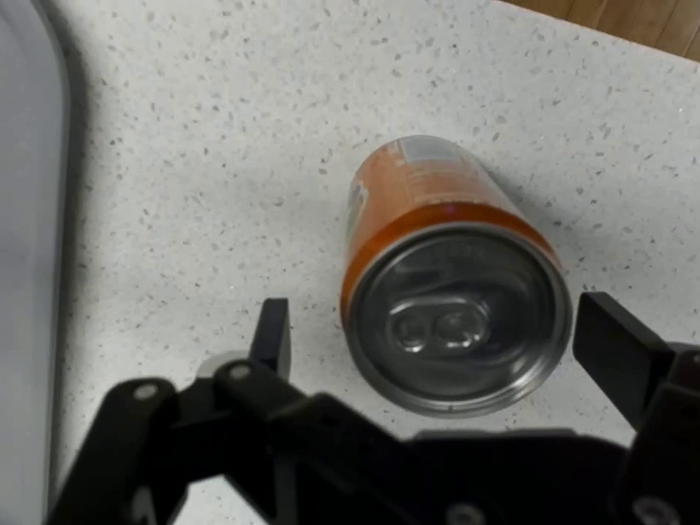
> From the camera, how far is the can @ (426,179)? Answer in cm. Answer in JSON.
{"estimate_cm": 14.9}
> The can @ (426,179) and the spot at (614,262): distance? Answer in cm. Answer in JSON.
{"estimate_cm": 12.8}
> Along the viewing direction, how far away is the spot at (506,149)? Answer in cm. Answer in JSON.
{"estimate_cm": 21.5}
> I'd like the distance from the camera to the spot at (614,262). Answer in cm. Answer in JSON.
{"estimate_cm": 23.4}
> What is the direct line distance between the spot at (648,109) and the spot at (141,266)? Answer in cm. Answer in JSON.
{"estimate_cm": 22.0}
> In this picture, how far from the camera is the spot at (574,193)? Answer in cm. Answer in JSON.
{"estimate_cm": 22.2}
